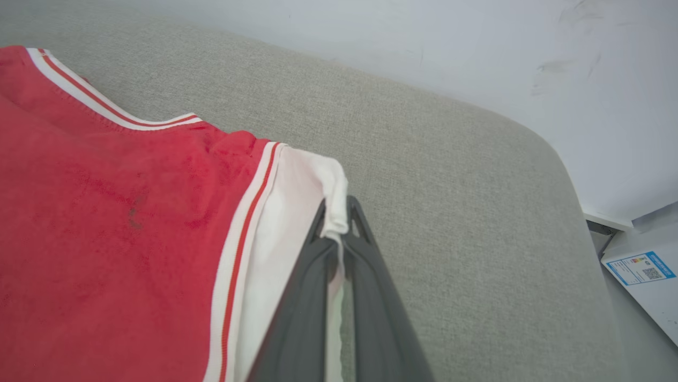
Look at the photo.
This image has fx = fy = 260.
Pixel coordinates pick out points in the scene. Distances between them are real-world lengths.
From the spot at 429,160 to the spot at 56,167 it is 0.286 m.
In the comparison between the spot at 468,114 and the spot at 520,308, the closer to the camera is the spot at 520,308.
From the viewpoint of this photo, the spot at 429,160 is 0.262 m away.
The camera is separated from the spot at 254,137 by 0.210 m.
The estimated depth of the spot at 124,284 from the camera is 0.140 m.
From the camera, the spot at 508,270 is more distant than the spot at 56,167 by 0.068 m.
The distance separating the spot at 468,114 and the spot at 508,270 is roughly 0.201 m.
